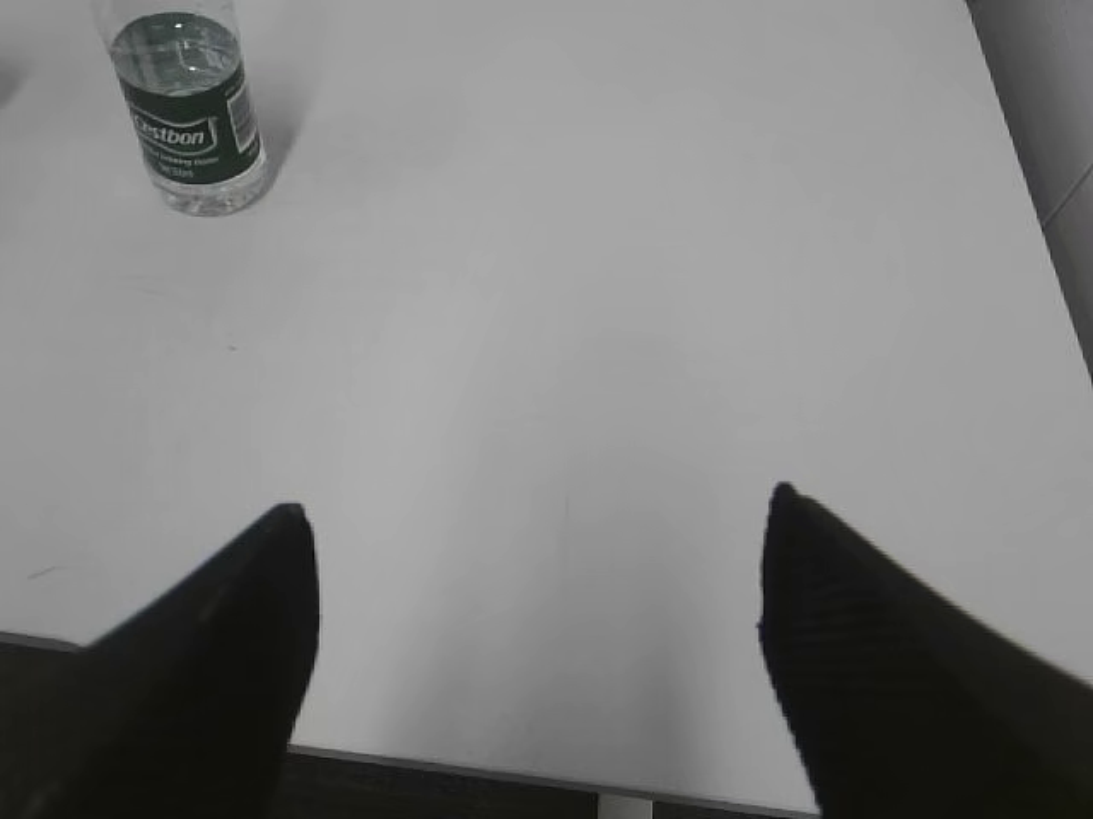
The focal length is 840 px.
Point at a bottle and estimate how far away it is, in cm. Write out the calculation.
Position in the image: (176, 55)
Edge pixels: (129, 113), (246, 88)
Apparent span = √((246 - 129)² + (113 - 88)²) = 120 px
Physical span ≈ 5.3 cm
Depth = focal length × physical span / apparent span = 840 × 5.3 / 120 = 37.1 cm
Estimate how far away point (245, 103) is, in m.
0.414
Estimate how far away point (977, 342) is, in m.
0.441
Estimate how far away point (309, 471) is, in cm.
35.7
